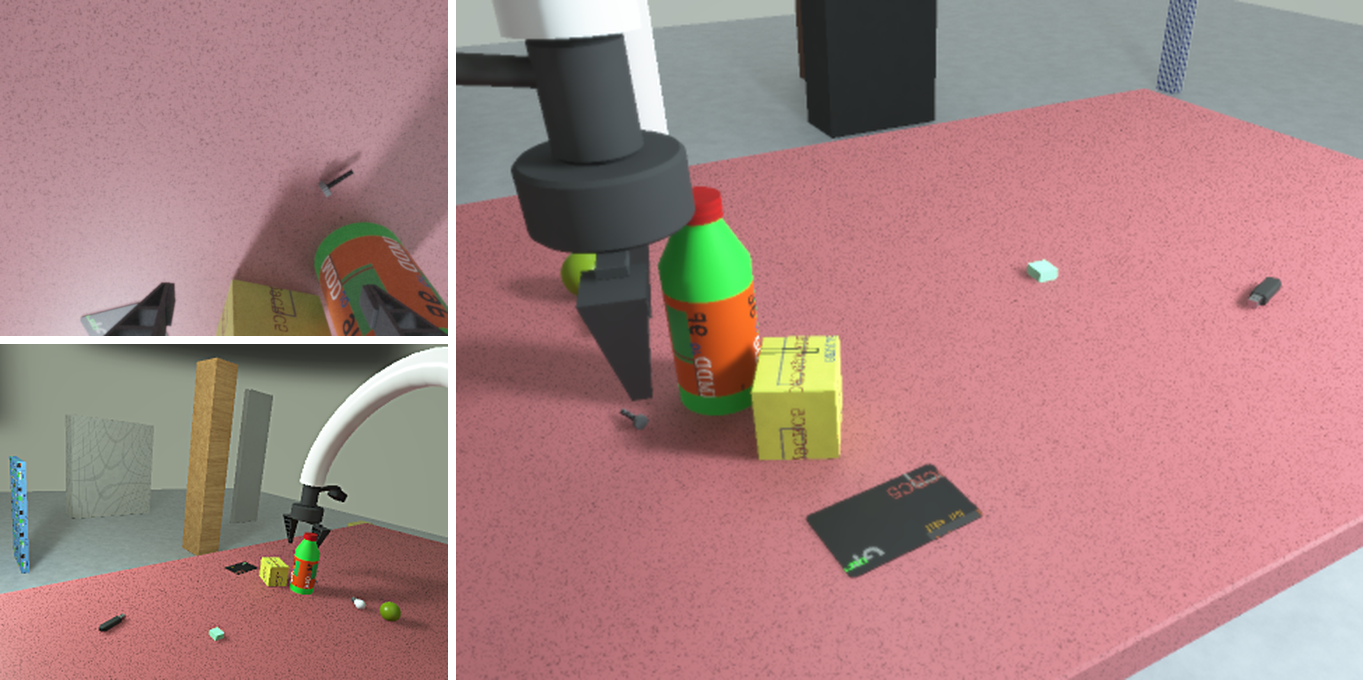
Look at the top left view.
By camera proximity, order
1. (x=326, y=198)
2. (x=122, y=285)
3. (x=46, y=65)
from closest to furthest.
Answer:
(x=46, y=65) < (x=326, y=198) < (x=122, y=285)

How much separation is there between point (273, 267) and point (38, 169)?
158mm

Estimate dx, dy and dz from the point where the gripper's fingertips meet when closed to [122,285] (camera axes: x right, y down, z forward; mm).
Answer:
(-87, 27, 97)

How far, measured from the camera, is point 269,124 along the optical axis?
216mm

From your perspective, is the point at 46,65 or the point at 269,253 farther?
the point at 269,253

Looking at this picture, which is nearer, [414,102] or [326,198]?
[414,102]

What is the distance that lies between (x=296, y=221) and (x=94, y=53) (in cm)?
15.1

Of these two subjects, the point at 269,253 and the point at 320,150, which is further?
the point at 269,253

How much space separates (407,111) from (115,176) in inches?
6.68

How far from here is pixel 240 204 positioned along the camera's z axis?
23.6 cm

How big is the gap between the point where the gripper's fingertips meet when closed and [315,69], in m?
0.12

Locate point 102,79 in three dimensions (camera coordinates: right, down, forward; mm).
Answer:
(-65, -47, 207)

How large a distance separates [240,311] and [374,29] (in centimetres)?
17.3

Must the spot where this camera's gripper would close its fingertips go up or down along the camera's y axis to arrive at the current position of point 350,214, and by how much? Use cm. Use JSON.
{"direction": "up", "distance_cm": 2.5}

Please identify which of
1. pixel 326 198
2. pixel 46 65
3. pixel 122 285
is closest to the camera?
pixel 46 65

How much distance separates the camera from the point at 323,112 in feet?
0.70

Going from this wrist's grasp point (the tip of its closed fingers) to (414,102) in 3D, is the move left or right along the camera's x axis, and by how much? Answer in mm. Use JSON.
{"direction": "right", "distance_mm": 85}

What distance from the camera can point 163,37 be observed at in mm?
198

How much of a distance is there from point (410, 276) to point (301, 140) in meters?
0.09

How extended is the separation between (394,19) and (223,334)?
0.21 m

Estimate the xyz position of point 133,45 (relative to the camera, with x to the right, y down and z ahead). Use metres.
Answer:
(-0.046, -0.063, 0.200)

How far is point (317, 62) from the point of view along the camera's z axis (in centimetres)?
20.3

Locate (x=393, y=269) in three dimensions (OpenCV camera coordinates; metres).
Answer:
(0.087, 0.052, 0.198)

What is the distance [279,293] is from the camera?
0.26 m

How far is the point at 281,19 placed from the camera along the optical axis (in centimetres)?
19.5

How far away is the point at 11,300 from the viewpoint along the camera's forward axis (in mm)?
267

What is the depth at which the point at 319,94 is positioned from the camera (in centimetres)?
20.9
